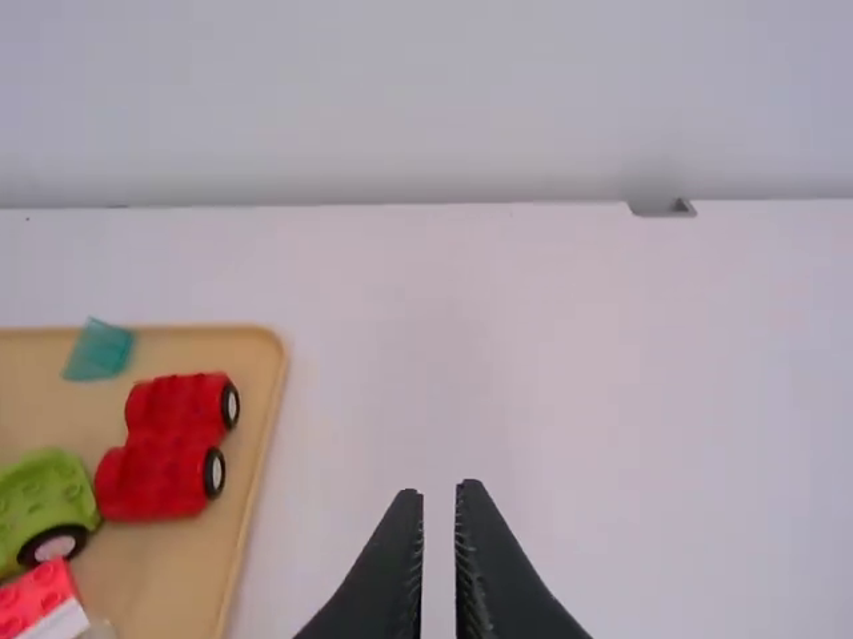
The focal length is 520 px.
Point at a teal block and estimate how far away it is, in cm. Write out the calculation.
Location: (96, 350)
Edge pixels: (92, 381), (110, 324)
Size in the image = √((110 - 92)² + (381 - 324)²) = 60 px
Physical size ≈ 4.1 cm
Distance from the camera = focal length · physical size / size in the image = 520 · 4.1 / 60 = 35.5 cm
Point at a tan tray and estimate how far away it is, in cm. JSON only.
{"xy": [263, 386], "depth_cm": 35.2}
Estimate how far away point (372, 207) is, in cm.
53.1
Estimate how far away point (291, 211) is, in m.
0.525
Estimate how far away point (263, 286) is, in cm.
43.7
